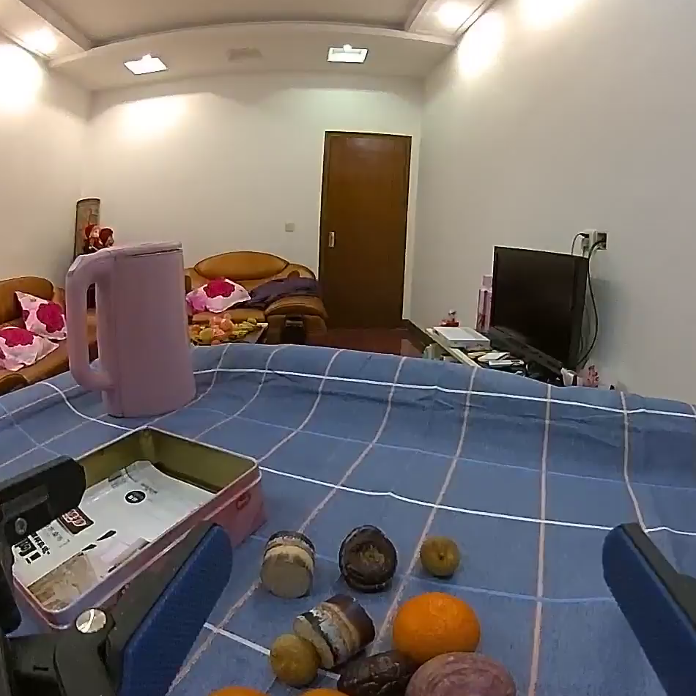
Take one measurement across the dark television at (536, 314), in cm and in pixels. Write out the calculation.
Actual size: about 47.5 cm
Opposite edges: (533, 360), (542, 252)
Apparent size = sqrt((542 - 533)^2 + (360 - 252)^2) = 108 px
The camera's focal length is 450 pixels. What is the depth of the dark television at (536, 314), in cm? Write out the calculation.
Distance from the camera = focal length * actual size / apparent size = 450 * 47.5 / 108 = 197.9 cm
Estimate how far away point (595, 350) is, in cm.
173.0
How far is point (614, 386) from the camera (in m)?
1.61
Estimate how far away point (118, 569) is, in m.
0.19
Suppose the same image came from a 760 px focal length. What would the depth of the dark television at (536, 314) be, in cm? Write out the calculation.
Distance from the camera = focal length * actual size / apparent size = 760 * 47.5 / 108 = 334.3 cm
